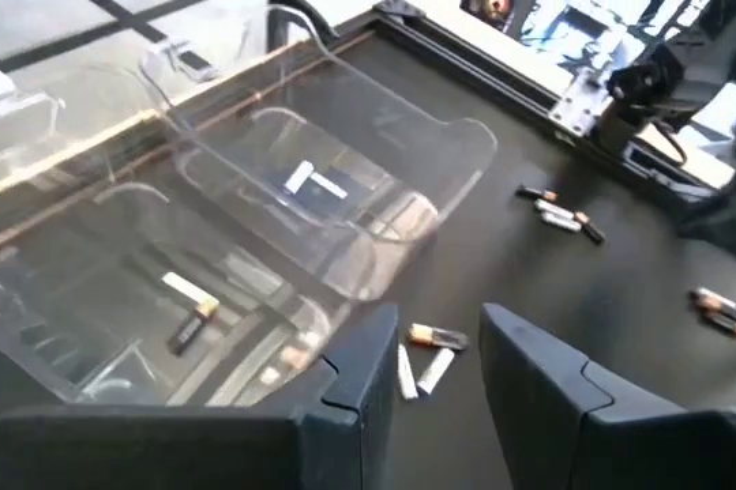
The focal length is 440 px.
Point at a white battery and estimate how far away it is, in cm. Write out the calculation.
Position in the image: (435, 372)
Opposite edges: (422, 390), (449, 349)
Size in the image = √((449 - 422)² + (390 - 349)²) = 49 px
True size ≈ 4.1 cm
Distance = focal length × true size / size in the image = 440 × 4.1 / 49 = 36.8 cm
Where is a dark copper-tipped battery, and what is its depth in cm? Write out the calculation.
Position in the image: (190, 331)
Opposite edges: (172, 353), (212, 298)
Size in the image = √((212 - 172)² + (353 - 298)²) = 68 px
True size ≈ 4.7 cm
Distance = focal length × true size / size in the image = 440 × 4.7 / 68 = 30.4 cm
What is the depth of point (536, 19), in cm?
294.1
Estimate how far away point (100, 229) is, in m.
0.353
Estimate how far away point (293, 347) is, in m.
0.340
